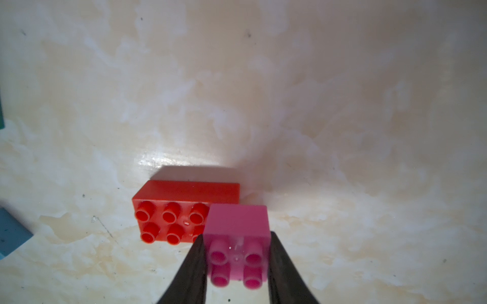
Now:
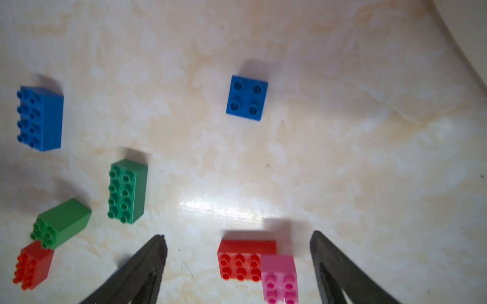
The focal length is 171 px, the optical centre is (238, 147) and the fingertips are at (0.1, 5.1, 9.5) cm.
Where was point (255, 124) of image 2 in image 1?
out of view
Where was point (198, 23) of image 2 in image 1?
out of view
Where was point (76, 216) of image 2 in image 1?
out of view
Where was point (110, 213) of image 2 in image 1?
out of view
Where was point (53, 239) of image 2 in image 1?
out of view
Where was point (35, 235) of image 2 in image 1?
out of view
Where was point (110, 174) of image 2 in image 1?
out of view
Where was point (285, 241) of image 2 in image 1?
[259, 183]
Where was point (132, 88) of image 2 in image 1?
out of view
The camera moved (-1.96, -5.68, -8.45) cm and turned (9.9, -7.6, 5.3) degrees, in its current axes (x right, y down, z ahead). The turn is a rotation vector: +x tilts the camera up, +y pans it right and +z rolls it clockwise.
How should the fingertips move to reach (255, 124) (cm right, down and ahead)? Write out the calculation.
Match in image 1: out of view, so can't triangulate
Depth ~ 17.1 cm
Right of the camera ~ 1.7 cm
Down from the camera ~ -2.1 cm
Offset = (right, down, depth) - fingertips = (1.7, -2.1, 17.1) - (0.1, 5.1, 9.5) = (1.6, -7.2, 7.6) cm
If I closed now, would that point be between the fingertips? no
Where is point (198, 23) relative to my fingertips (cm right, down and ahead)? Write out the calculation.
Match in image 1: out of view, so can't triangulate
Depth ~ 16.0 cm
Right of the camera ~ -3.7 cm
Down from the camera ~ -10.8 cm
Offset = (right, down, depth) - fingertips = (-3.7, -10.8, 16.0) - (0.1, 5.1, 9.5) = (-3.8, -15.9, 6.5) cm
If I closed now, would that point be between the fingertips? no
